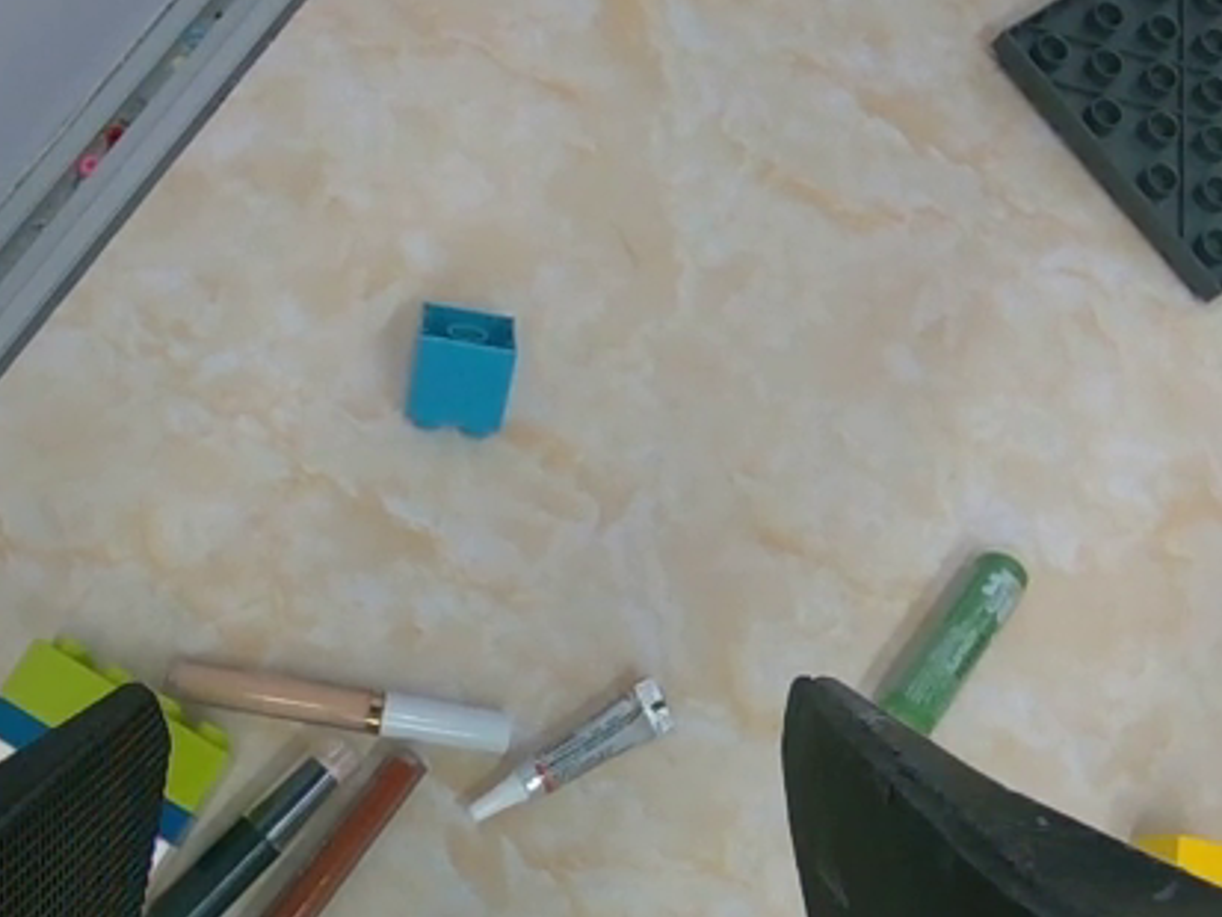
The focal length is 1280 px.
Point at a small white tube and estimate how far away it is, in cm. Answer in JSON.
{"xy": [631, 720], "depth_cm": 40.0}
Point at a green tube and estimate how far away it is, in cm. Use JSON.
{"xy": [945, 655], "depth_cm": 41.2}
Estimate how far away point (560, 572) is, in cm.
41.8
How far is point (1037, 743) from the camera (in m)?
0.42
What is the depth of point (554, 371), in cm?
43.7
